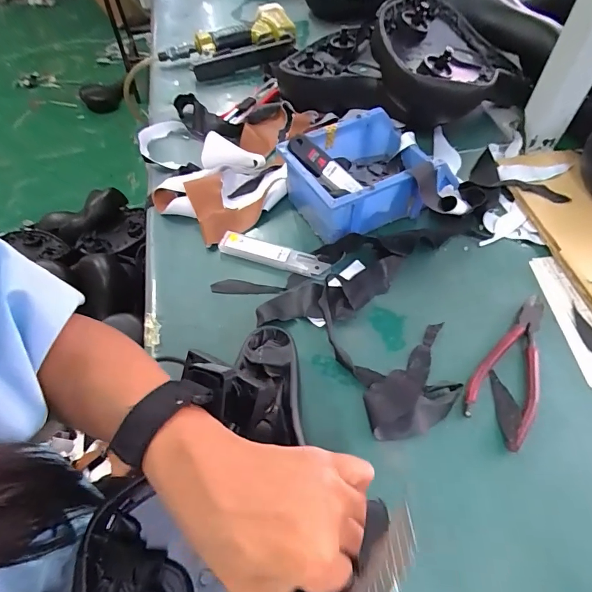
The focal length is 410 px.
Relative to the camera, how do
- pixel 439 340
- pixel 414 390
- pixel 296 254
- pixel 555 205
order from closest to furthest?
pixel 414 390, pixel 439 340, pixel 296 254, pixel 555 205

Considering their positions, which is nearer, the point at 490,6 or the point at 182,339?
the point at 182,339

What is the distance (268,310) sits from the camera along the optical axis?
0.41m

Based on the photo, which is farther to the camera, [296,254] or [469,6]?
[469,6]

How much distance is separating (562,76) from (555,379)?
36.1 centimetres

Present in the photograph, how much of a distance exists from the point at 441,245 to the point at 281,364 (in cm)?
24.2

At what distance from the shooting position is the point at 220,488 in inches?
8.07

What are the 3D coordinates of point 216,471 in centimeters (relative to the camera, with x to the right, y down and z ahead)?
(-4.2, 9.2, 21.3)

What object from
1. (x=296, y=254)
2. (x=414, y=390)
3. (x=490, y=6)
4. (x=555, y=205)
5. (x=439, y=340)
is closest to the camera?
(x=414, y=390)

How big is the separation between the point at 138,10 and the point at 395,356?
2089 millimetres

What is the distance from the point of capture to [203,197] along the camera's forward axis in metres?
0.49

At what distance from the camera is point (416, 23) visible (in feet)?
1.75

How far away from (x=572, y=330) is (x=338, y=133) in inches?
12.71

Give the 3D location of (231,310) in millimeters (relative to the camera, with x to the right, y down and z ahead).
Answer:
(-67, 15, 419)

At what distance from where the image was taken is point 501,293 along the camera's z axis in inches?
16.59

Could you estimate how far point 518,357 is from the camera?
379 millimetres

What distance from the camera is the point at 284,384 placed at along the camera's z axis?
33.5cm

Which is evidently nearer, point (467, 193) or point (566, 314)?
point (566, 314)

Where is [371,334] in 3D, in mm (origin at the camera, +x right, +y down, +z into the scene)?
(75, 38, 402)

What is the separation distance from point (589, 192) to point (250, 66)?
543 millimetres

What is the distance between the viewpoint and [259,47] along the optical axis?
0.70m

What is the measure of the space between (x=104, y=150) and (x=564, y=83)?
1.73 m

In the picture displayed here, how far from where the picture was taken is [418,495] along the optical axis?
0.34 m
